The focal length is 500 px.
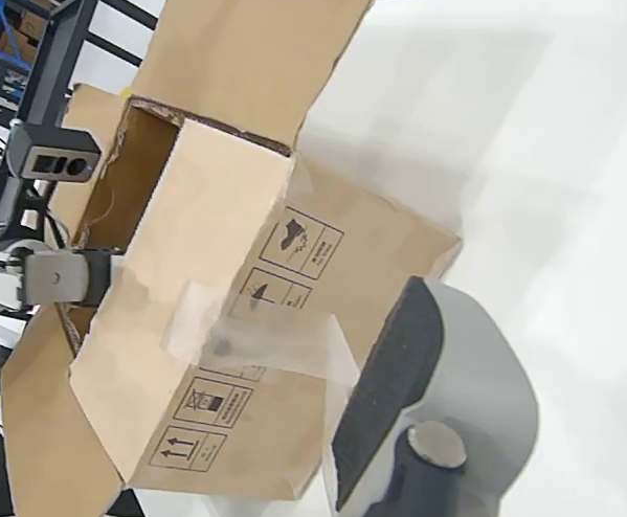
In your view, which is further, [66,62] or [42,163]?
[66,62]

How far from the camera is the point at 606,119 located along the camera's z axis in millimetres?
350

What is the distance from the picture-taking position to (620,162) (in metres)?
0.34

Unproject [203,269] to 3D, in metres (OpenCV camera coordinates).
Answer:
(-0.066, 0.011, 0.302)

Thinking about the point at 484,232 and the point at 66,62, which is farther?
the point at 66,62

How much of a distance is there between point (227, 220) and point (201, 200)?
0.03m

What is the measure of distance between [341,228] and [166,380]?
0.451ft

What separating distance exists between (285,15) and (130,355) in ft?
0.80

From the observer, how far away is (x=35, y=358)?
1.499ft

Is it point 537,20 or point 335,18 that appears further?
point 537,20

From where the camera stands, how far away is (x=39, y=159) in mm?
341

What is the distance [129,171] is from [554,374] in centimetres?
41.0

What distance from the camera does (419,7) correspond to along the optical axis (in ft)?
1.58

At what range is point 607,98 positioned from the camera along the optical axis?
353 millimetres

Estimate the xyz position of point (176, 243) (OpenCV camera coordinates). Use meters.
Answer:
(-0.089, -0.006, 0.324)

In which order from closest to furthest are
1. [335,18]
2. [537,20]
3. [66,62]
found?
[335,18] < [537,20] < [66,62]

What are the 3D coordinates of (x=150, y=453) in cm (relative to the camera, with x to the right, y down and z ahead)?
(-9.7, 12.2, 29.2)

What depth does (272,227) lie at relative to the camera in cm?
28.5

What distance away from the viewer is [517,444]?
8.9 centimetres

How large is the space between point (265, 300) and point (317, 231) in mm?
50

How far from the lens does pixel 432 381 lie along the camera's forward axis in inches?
3.39

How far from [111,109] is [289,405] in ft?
1.19

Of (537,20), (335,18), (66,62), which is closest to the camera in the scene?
(335,18)
